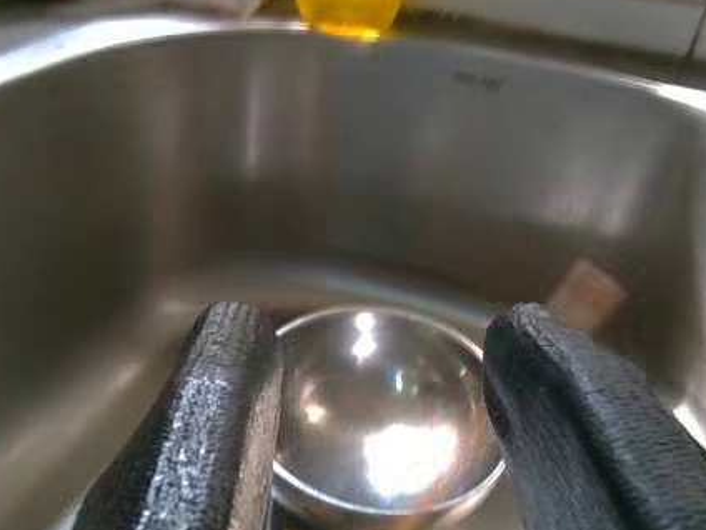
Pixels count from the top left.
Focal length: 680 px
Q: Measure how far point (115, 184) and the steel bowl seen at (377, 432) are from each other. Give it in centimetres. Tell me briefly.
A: The estimated distance from the steel bowl seen at (377, 432) to point (115, 184) is 21 centimetres.
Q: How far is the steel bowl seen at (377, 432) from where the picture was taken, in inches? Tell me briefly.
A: The z-distance from the camera to the steel bowl seen at (377, 432) is 15 inches.
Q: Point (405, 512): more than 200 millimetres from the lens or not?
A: yes
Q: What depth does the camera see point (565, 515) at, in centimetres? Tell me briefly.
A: In camera coordinates, point (565, 515) has a depth of 7 centimetres.
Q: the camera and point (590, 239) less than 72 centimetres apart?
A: yes
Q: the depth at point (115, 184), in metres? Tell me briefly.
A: Point (115, 184) lies at roughly 0.40 metres from the camera.
